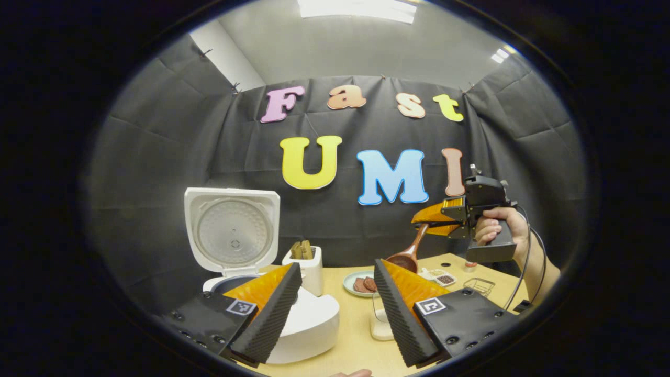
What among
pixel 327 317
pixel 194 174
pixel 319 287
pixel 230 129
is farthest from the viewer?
pixel 230 129

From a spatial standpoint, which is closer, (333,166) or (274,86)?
(333,166)

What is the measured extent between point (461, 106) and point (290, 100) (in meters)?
1.21

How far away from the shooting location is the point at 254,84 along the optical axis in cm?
180.8

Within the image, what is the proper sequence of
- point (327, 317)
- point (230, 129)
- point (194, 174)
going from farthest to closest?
point (230, 129), point (194, 174), point (327, 317)

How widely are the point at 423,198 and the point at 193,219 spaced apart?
39.05 inches

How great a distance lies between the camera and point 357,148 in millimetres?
900

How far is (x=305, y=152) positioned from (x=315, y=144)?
75mm

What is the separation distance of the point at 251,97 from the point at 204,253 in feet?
4.17

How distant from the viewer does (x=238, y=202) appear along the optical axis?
0.36 m

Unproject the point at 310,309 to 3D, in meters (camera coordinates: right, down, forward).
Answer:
(-0.046, 0.231, 0.223)

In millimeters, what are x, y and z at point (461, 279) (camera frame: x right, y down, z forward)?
(545, 428, 477)

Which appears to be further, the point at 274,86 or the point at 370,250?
the point at 274,86

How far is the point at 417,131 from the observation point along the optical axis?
2.948 feet

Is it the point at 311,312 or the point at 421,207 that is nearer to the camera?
the point at 311,312

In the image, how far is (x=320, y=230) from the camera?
862 mm

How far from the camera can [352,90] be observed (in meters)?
0.96

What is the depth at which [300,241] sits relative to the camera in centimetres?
85.9

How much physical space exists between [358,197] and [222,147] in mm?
965

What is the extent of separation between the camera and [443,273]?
1.866ft

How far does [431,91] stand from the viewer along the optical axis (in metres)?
0.90

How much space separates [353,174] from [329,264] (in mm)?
581

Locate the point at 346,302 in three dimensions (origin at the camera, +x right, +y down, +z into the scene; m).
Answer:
(0.035, 0.461, 0.495)
